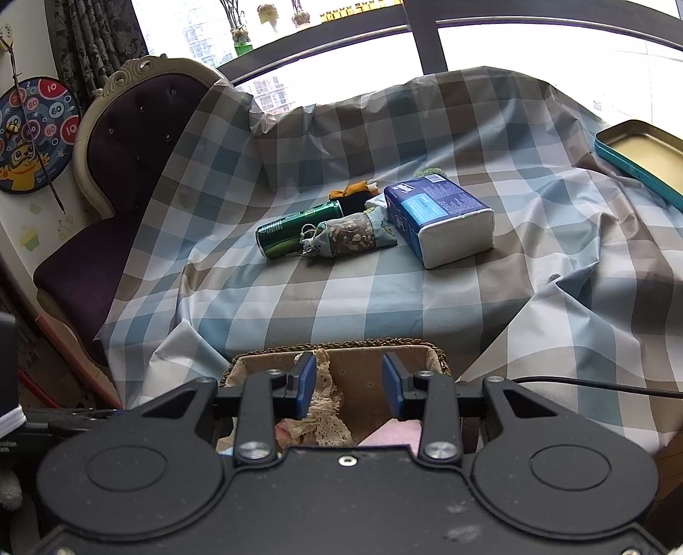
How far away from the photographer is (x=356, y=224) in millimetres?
453

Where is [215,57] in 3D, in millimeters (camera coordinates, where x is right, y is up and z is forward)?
(-452, 752, 805)

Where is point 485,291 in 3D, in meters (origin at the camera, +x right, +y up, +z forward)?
(0.145, -0.011, 0.322)

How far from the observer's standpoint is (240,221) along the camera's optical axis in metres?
0.734

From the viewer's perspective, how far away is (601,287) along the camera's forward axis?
10.72 inches

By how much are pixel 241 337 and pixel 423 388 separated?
1.136ft

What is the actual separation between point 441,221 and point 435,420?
309 millimetres

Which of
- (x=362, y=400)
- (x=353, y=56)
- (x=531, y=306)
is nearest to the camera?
(x=531, y=306)

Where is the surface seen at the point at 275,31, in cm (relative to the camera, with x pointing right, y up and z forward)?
(-23.1, 76.8, 73.6)

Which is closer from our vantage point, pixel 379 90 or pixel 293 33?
pixel 379 90

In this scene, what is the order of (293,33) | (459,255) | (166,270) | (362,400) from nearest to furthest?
(362,400) < (459,255) < (166,270) < (293,33)

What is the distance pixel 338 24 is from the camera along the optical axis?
68.9 cm

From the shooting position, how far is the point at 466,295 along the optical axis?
0.328 m

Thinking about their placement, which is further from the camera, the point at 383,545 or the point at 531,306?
the point at 531,306

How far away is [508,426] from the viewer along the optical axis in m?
0.062

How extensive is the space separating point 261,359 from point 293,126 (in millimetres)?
602

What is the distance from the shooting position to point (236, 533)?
0.035 meters

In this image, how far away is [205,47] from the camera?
2.543 feet

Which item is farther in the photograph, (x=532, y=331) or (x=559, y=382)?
(x=532, y=331)

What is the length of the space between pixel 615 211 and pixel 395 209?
0.349 m

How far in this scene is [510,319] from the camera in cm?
30.1

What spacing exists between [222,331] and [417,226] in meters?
0.292

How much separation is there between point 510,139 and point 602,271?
424 mm
